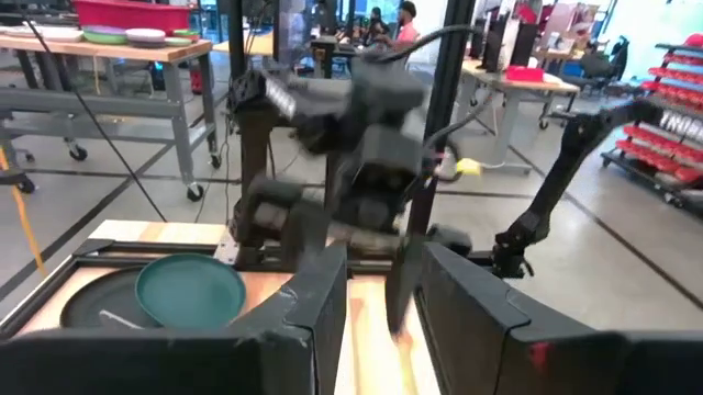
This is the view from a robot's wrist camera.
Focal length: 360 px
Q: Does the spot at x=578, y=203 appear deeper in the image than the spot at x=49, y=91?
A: yes
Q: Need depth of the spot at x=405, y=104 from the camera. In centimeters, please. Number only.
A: 29.9
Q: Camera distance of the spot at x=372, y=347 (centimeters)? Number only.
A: 66.1
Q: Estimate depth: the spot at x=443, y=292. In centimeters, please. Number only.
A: 8.6
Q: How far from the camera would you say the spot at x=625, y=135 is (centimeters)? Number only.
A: 459.5
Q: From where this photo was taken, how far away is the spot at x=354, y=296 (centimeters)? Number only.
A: 77.4
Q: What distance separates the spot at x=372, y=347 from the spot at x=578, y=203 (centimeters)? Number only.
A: 351.2
